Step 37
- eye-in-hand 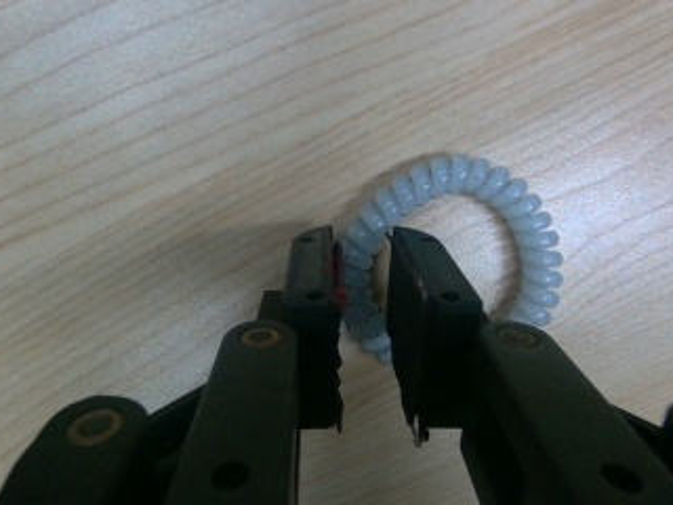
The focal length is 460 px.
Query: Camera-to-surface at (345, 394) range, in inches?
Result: About 4.7 inches.
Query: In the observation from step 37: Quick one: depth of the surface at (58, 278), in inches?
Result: Somewhere near 4.3 inches.
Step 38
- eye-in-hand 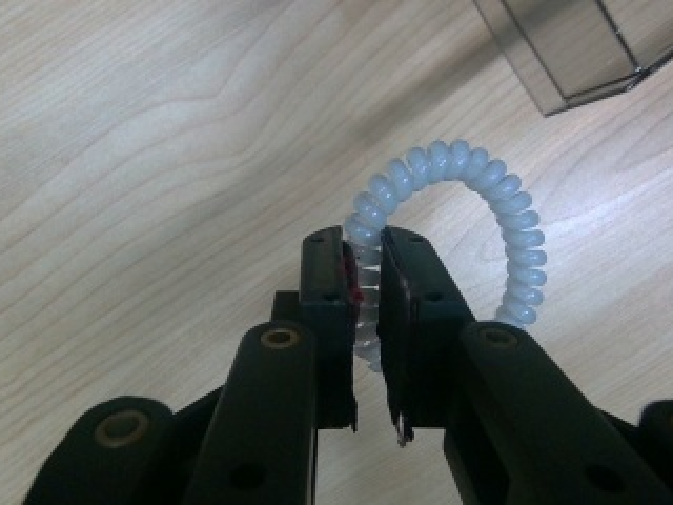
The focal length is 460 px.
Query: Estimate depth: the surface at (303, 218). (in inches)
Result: I'd estimate 7.5 inches.
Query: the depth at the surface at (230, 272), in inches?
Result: The camera is 7.5 inches from the surface at (230, 272).
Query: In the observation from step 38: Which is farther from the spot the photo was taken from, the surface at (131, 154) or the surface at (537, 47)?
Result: I think the surface at (131, 154).
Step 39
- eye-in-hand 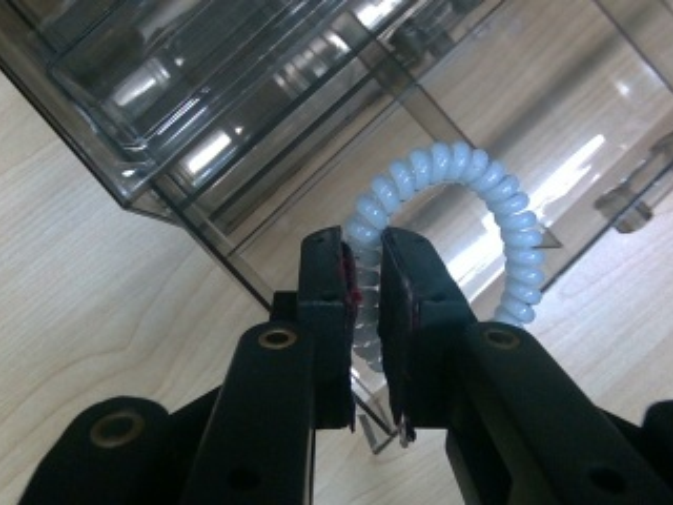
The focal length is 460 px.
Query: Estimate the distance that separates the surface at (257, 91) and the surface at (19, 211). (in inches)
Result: Somewhere around 5.0 inches.
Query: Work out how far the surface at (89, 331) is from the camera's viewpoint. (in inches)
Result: Depth: 8.3 inches.
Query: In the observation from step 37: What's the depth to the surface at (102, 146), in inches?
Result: 4.1 inches from the camera.
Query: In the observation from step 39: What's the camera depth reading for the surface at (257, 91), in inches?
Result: The camera is 8.5 inches from the surface at (257, 91).
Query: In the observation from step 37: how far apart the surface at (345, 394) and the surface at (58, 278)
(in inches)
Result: Just about 3.1 inches.
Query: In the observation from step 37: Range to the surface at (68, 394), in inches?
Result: About 4.5 inches.
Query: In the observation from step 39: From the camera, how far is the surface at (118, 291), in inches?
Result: Close to 8.4 inches.
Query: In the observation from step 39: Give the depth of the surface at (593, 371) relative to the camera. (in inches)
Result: Estimated at 8.7 inches.
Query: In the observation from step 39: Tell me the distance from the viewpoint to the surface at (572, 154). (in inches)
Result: 8.8 inches, roughly.
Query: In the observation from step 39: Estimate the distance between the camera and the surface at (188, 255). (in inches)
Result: Its depth is about 8.5 inches.
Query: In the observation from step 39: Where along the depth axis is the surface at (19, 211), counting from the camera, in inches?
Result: Close to 8.3 inches.
